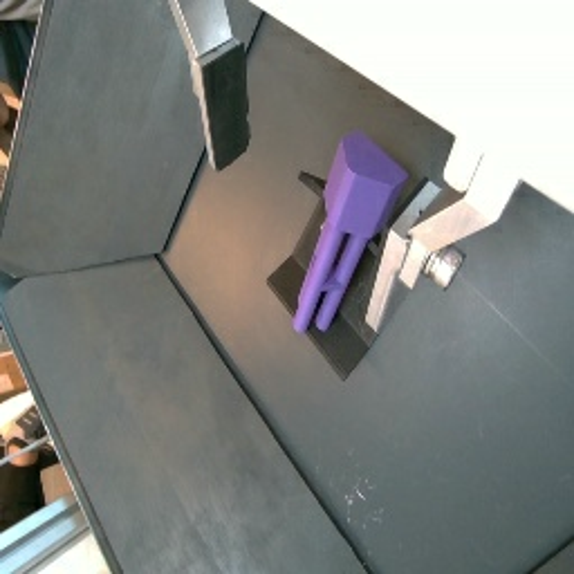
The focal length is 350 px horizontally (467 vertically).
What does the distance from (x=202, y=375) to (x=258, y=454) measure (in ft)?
0.35

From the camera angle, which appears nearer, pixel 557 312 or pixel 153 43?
pixel 557 312

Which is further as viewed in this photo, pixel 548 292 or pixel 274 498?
pixel 274 498

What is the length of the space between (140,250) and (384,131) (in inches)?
14.23

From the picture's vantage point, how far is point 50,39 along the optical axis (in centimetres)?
40.3

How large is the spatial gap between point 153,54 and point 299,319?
299 millimetres

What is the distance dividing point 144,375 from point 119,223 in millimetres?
169

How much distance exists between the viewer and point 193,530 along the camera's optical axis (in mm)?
396

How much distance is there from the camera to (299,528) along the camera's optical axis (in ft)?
1.31

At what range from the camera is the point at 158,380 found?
1.505 feet

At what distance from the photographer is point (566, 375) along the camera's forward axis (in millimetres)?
296

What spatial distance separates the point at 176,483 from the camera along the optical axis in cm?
41.4

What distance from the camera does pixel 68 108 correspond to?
17.06 inches

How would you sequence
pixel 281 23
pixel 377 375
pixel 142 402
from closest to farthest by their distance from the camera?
pixel 377 375 → pixel 281 23 → pixel 142 402

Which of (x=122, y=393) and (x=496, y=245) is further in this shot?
(x=122, y=393)

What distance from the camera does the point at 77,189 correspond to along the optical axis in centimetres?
47.3

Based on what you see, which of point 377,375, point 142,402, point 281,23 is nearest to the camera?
point 377,375

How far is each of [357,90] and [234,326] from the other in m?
0.26

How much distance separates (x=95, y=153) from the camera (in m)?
0.46

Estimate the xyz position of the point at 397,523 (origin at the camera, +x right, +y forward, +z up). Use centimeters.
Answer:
(12.7, 37.5, -19.2)

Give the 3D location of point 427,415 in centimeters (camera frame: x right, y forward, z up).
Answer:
(14.9, 35.4, -9.9)

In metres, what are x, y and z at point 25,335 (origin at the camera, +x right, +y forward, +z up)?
(-0.350, 0.476, -0.050)

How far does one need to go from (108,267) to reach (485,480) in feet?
1.70
